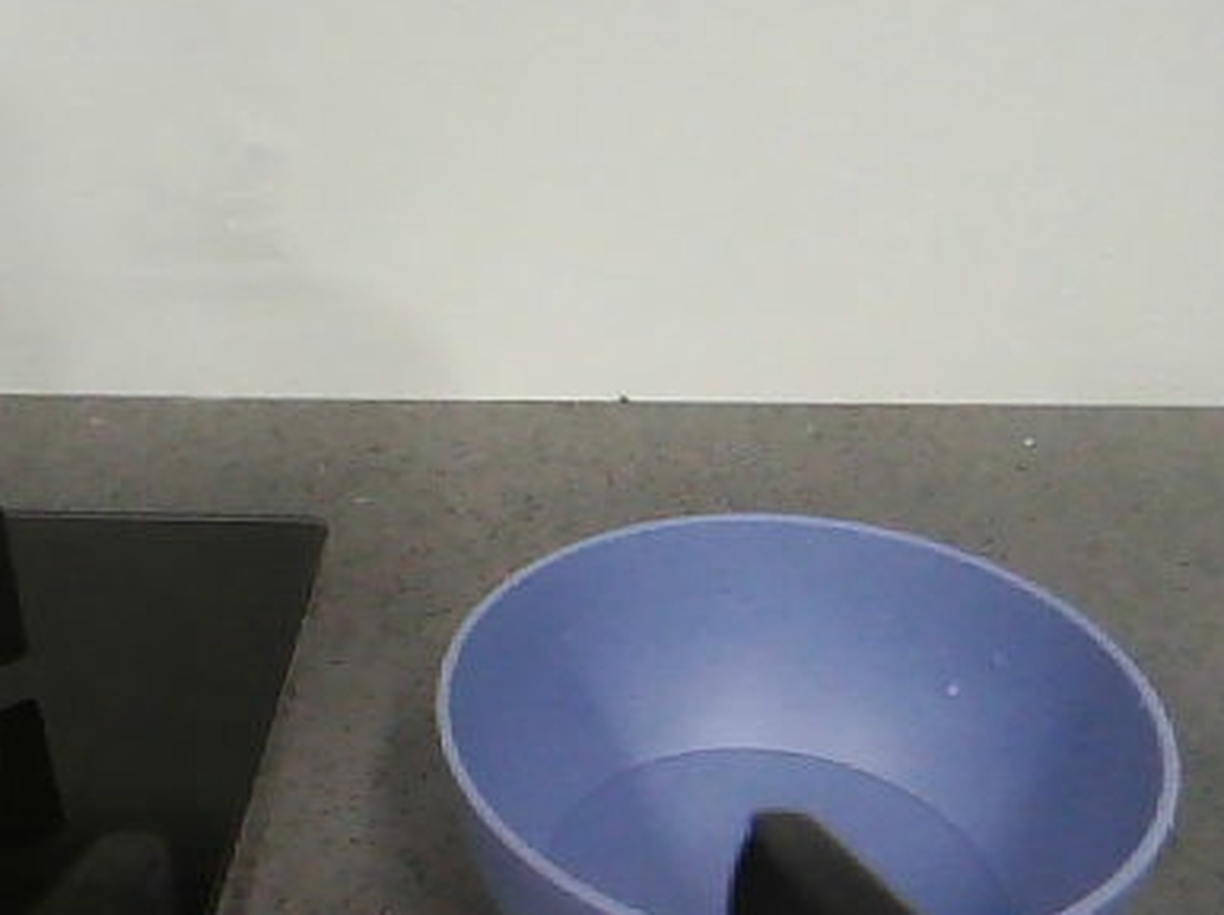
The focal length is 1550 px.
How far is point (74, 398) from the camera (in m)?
0.627
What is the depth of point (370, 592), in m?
0.502
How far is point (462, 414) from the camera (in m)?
0.607
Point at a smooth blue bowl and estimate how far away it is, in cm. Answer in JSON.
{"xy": [681, 678], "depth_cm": 40.0}
